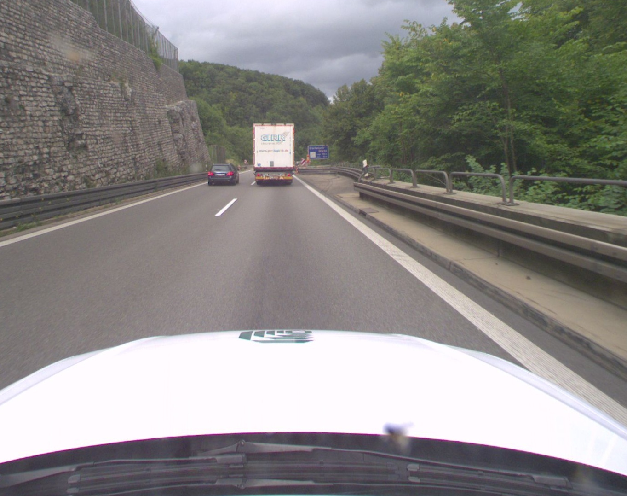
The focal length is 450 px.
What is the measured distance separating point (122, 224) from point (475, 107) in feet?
37.1

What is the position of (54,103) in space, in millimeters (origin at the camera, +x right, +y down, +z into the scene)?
(-8762, -4720, 13649)

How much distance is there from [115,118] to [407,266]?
17.4 metres

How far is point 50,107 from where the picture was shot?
1319cm

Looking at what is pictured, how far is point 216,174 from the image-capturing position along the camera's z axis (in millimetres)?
27356

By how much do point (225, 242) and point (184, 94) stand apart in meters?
43.8

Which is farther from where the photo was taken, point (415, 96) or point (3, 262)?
point (415, 96)

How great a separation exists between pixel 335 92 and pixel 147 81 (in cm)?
3052

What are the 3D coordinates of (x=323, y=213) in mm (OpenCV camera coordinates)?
(234, -1038, 13199)

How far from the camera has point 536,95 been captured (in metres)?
16.8

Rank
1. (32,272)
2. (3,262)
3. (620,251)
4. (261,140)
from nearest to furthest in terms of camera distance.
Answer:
(620,251)
(32,272)
(3,262)
(261,140)

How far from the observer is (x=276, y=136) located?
85.9 ft

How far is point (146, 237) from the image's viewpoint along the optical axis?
9019 millimetres

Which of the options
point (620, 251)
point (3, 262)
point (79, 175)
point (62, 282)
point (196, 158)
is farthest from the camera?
point (196, 158)

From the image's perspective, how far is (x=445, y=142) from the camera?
60.2 feet

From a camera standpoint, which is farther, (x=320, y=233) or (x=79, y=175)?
(x=79, y=175)

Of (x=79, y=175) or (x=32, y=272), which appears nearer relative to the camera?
(x=32, y=272)

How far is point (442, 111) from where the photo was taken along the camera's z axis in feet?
58.0

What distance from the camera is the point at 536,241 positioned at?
537 cm

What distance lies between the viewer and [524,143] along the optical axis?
1613 centimetres

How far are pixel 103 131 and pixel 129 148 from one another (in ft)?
9.82

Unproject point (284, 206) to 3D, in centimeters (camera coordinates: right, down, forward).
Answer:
(-105, -141, 1511)

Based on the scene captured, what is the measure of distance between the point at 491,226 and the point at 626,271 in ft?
7.60
